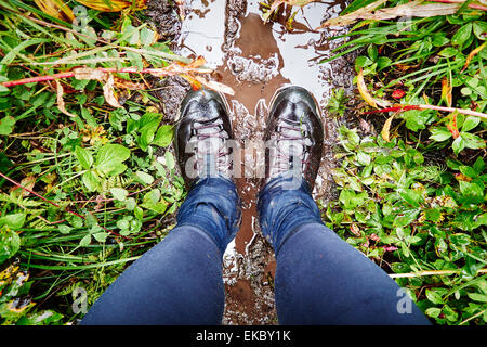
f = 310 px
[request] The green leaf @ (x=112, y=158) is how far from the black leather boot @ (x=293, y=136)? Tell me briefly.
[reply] Close to 35.1 cm.
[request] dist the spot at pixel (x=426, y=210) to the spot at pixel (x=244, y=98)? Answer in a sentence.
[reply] It's about 39.8 cm.
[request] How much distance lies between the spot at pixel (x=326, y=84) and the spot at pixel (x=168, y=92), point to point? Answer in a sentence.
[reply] That's roughly 32.0 cm.
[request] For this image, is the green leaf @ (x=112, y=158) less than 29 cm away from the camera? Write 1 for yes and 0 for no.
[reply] 0
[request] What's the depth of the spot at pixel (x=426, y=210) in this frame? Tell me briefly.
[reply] Close to 53.7 cm.
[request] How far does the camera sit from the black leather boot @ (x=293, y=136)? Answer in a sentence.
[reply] The camera is 63.4 cm from the black leather boot @ (x=293, y=136).
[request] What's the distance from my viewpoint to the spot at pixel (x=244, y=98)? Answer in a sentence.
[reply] It's about 62.8 cm away.
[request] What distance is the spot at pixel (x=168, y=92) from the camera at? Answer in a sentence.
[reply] That's 61.8 cm.
